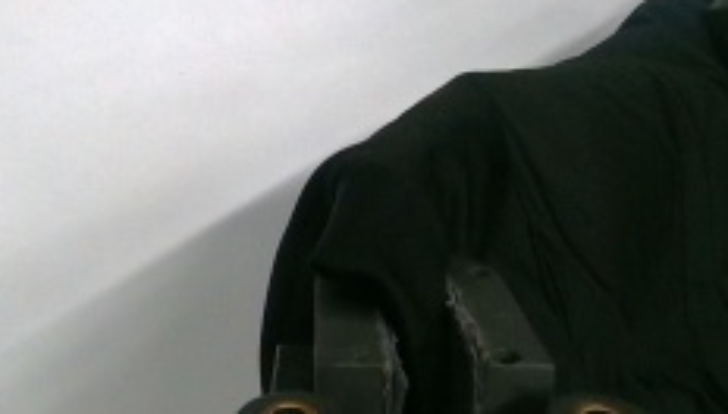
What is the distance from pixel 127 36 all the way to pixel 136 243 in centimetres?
7.5

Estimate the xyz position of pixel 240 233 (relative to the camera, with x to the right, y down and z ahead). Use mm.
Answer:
(-33, 7, 179)

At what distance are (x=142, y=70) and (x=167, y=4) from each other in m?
0.031

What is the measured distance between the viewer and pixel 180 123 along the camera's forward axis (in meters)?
0.196

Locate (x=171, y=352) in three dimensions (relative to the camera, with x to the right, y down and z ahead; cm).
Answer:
(-4.5, 3.4, 15.6)

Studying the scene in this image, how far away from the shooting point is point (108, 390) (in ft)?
0.485

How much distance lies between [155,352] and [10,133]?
76 mm

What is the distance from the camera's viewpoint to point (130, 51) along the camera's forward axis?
0.208 m

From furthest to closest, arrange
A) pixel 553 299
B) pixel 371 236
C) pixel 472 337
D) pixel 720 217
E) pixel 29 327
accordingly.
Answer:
pixel 720 217
pixel 553 299
pixel 29 327
pixel 371 236
pixel 472 337

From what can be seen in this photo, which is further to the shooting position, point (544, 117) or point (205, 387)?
point (544, 117)

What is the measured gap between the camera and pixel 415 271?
0.108 m

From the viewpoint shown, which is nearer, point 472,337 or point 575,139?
point 472,337

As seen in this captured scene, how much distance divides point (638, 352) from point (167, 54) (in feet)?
0.532

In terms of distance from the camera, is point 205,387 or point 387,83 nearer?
point 205,387

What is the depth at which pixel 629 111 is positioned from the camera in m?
0.215

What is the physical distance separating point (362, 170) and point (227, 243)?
5.2cm

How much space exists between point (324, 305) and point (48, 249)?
0.317 ft

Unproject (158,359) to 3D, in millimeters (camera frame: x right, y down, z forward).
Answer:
(-48, 35, 154)

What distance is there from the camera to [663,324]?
19.3 centimetres

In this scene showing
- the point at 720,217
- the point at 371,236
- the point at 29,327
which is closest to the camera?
the point at 371,236

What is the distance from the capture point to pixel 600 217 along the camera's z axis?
0.641 feet

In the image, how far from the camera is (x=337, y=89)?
0.714 feet

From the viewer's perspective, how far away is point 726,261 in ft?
0.681
